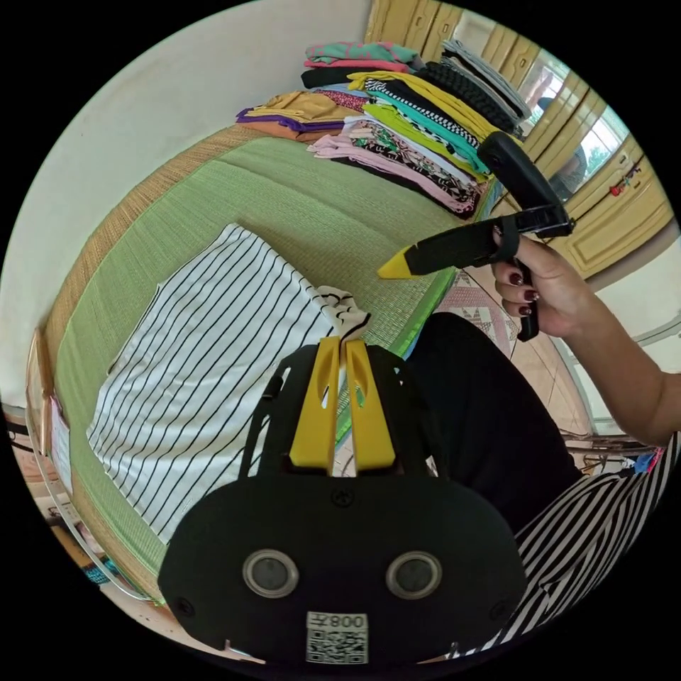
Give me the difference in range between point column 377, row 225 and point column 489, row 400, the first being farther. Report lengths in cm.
17.8 cm, approximately.
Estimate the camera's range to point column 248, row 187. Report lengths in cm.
The depth is 48.7 cm.
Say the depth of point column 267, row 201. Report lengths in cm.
Looks like 47.8 cm.
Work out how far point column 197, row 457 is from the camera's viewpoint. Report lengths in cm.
It's roughly 30.8 cm from the lens.
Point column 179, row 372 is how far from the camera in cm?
About 35.5 cm.
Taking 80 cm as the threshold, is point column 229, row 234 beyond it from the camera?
No.
